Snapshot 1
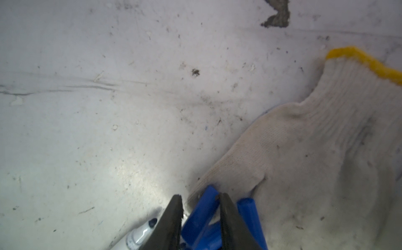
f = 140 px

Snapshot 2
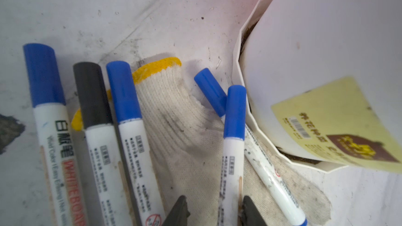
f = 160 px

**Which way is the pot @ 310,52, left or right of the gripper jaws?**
right

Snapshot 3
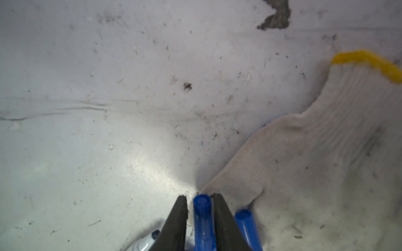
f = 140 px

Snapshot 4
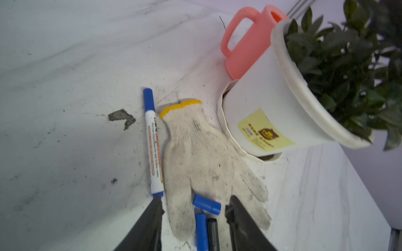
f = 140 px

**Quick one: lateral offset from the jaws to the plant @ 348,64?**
Close to 140 millimetres to the right.

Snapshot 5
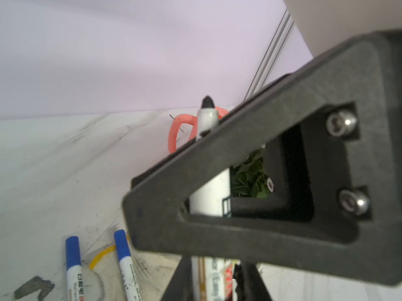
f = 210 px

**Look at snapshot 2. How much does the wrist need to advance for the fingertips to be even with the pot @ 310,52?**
The pot @ 310,52: 9 millimetres.

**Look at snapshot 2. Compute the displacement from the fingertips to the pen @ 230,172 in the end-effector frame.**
It's 9 millimetres to the right, 23 millimetres up and 3 millimetres forward.

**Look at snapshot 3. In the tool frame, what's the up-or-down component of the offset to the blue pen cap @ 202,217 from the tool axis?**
The blue pen cap @ 202,217 is 7 millimetres down.

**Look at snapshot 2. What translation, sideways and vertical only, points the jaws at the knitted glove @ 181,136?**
24 millimetres to the left and 26 millimetres up to line up with the knitted glove @ 181,136.

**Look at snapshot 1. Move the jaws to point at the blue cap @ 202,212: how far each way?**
Shift it 4 millimetres to the right and 6 millimetres down.

